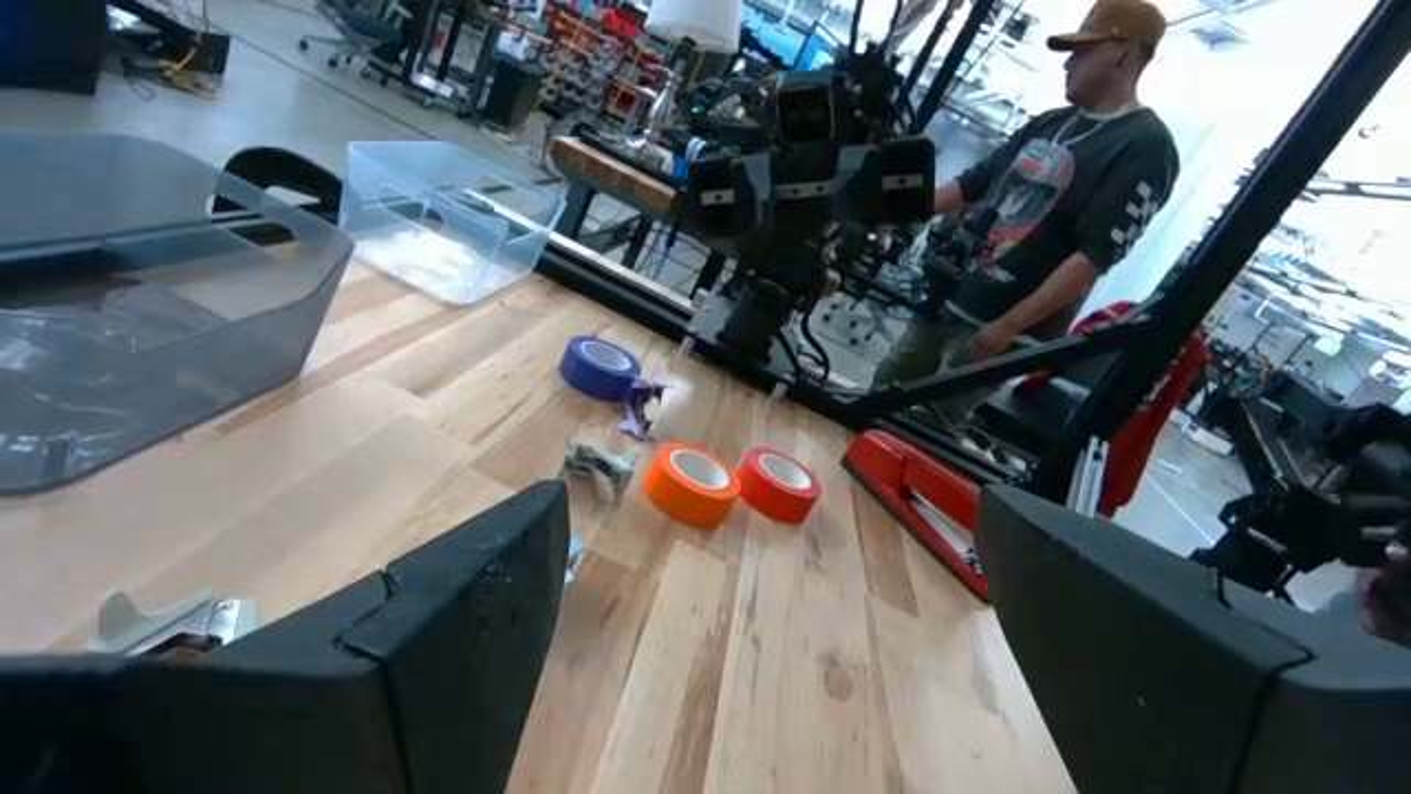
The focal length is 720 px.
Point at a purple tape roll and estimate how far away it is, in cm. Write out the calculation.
Location: (600, 367)
Opposite edges: (564, 351), (631, 385)
Span in pixels = √((631 − 564)² + (385 − 351)²) = 75 px
Real span ≈ 5.9 cm
Depth = focal length × real span ÷ span in pixels = 720 × 5.9 ÷ 75 = 56.6 cm
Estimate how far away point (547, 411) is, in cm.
50.8
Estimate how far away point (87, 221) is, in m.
0.376
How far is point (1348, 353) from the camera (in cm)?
338.2
